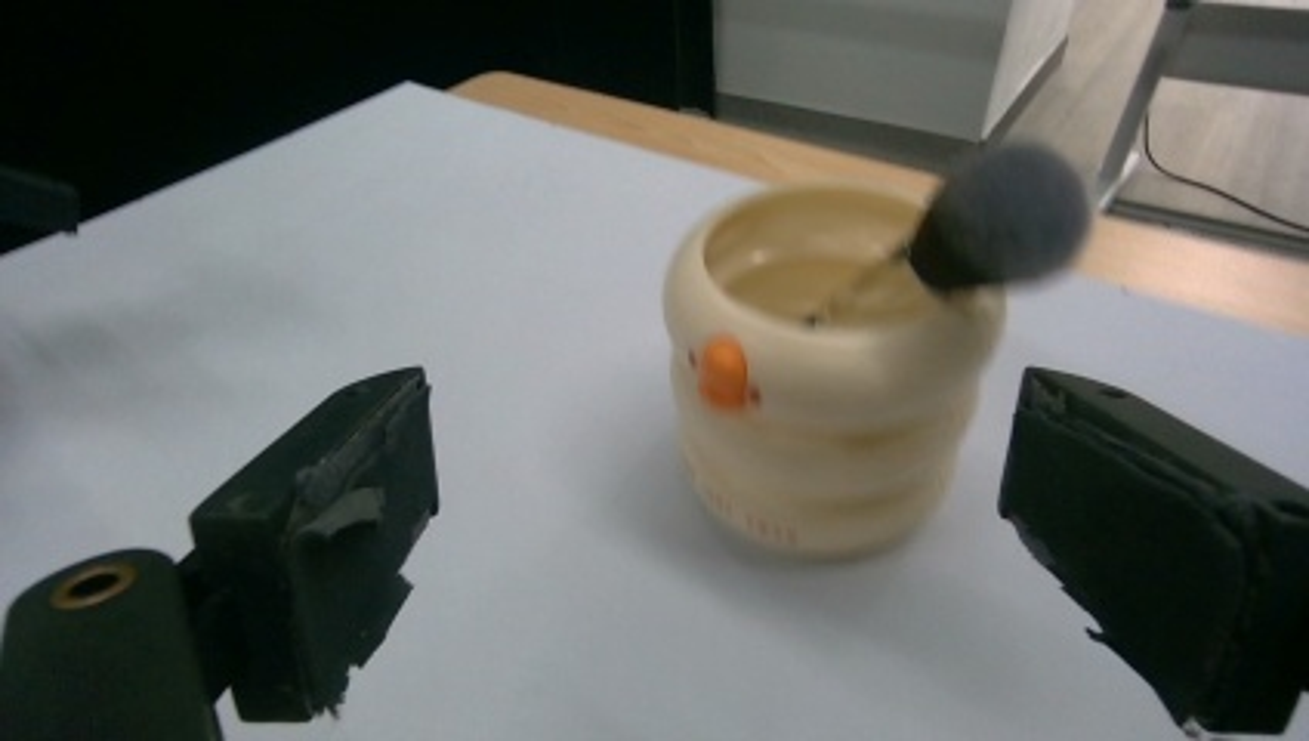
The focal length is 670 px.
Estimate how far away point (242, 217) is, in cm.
46.5
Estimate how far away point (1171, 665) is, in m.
0.067
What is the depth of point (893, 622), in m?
0.218
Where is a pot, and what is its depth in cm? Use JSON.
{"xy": [835, 418], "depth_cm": 18.5}
